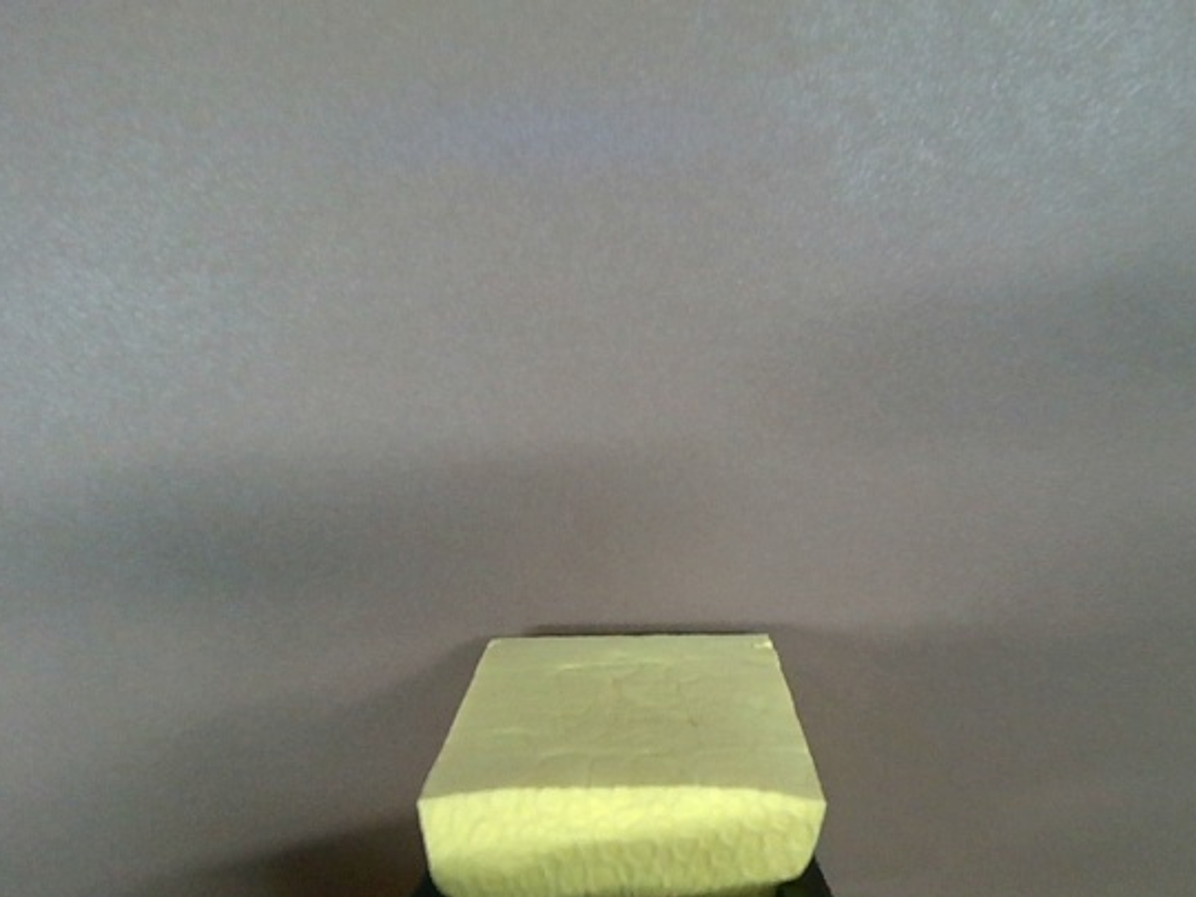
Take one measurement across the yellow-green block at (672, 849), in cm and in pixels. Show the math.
Actual span ≈ 5.5 cm
Endpoints: (426, 849), (813, 849)
Apparent span = 813 - 426 = 387 px
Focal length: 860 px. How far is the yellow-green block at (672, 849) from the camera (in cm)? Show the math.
Distance from the camera = focal length · actual span / apparent span = 860 · 5.5 / 387 = 12.2 cm
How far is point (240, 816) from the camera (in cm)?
19.9
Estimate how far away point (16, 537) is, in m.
0.181
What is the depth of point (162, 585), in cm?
18.4
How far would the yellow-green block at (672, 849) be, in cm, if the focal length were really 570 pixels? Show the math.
Distance from the camera = focal length · actual span / apparent span = 570 · 5.5 / 387 = 8.1 cm
